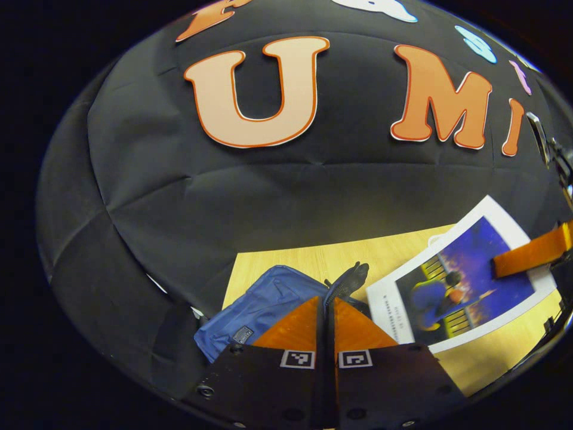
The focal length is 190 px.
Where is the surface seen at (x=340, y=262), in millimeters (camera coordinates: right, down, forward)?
(163, 166, 551)

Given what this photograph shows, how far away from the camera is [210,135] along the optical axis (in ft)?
1.310

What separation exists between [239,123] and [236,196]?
222mm

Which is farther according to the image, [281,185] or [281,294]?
[281,185]

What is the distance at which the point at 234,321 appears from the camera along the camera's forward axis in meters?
0.318

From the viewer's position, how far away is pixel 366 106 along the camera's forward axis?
0.321 metres

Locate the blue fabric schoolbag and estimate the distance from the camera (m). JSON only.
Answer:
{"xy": [263, 298], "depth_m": 0.369}

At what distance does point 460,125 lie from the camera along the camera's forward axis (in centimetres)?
29.2

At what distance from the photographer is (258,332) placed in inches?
11.81

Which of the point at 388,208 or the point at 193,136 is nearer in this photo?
the point at 193,136

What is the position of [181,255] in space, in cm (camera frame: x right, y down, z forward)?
(-37.2, 15.3, 58.0)

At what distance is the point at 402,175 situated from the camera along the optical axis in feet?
1.424

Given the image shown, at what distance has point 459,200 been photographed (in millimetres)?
472

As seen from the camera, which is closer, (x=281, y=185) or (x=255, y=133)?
(x=255, y=133)

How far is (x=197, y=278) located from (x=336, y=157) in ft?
2.177

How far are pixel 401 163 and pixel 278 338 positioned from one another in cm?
49.9

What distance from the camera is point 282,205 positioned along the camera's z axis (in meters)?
0.533

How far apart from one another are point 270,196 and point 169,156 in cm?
31.2
